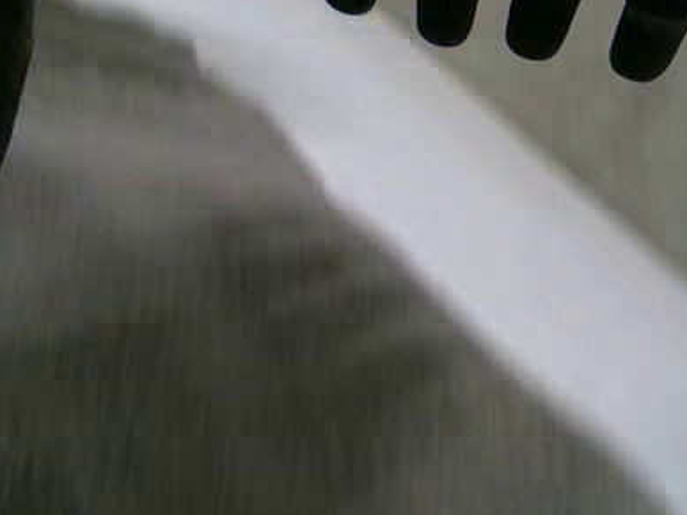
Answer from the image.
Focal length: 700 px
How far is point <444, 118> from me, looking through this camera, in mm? 574 mm
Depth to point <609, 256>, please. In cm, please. 53.8 cm
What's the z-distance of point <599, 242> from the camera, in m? 0.554 m
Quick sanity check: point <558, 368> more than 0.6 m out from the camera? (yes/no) no
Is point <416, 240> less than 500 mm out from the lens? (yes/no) yes
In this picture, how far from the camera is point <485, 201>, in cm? 47.0 cm
